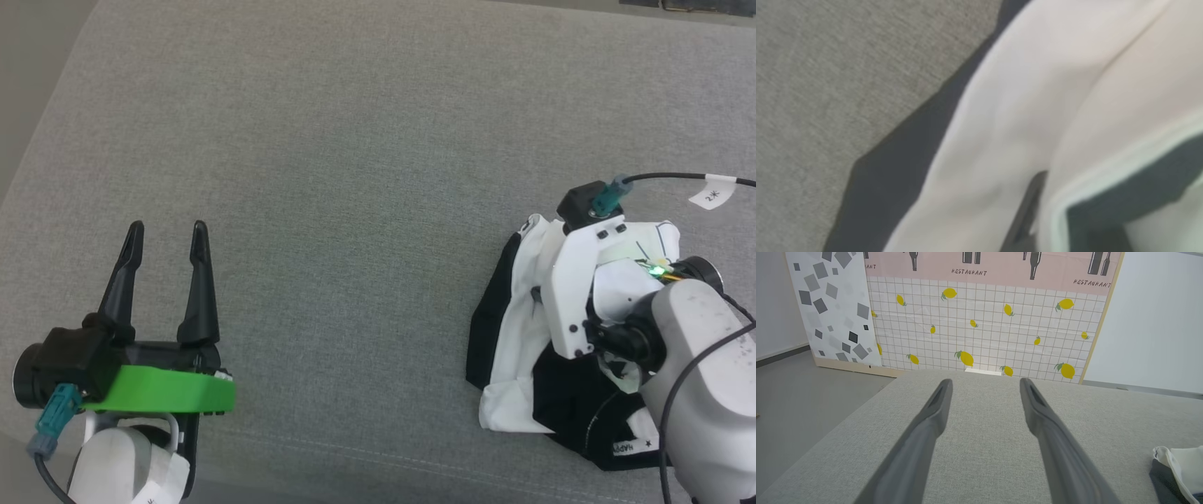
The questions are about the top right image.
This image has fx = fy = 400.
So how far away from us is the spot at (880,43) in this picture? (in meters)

0.132 meters

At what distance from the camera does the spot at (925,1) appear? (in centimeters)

12.6 centimeters

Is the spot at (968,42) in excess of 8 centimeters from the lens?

Yes

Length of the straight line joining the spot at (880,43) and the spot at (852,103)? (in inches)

0.8 inches

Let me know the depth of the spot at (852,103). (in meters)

0.137 meters

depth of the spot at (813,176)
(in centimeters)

14.5 centimeters

